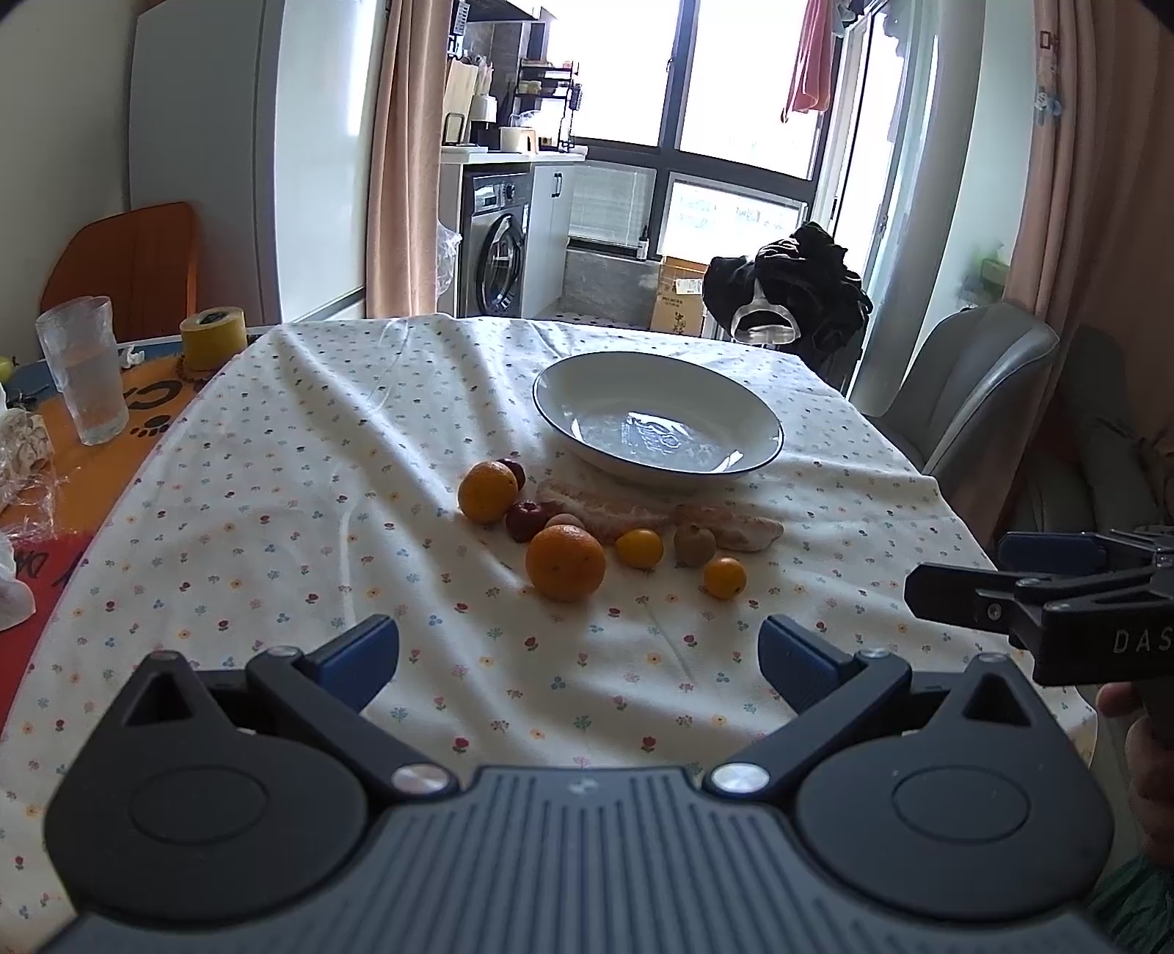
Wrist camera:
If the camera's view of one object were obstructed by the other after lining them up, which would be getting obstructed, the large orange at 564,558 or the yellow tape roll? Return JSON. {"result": "the yellow tape roll"}
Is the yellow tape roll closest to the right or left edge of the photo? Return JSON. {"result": "left"}
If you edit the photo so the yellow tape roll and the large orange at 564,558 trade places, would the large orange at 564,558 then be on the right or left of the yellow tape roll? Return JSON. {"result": "left"}
